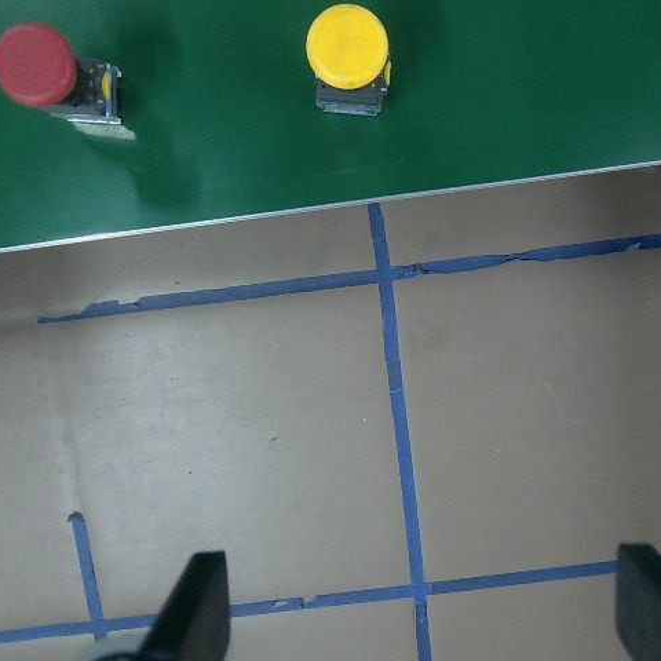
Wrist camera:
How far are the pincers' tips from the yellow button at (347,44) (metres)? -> About 0.257 m
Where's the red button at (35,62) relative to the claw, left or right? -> Left
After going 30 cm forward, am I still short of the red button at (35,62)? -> Nope
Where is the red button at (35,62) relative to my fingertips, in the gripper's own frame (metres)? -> 0.172 m to the left, 0.168 m up, 0.162 m forward
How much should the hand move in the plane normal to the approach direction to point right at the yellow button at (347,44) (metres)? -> 0.024 m to the left, 0.182 m up
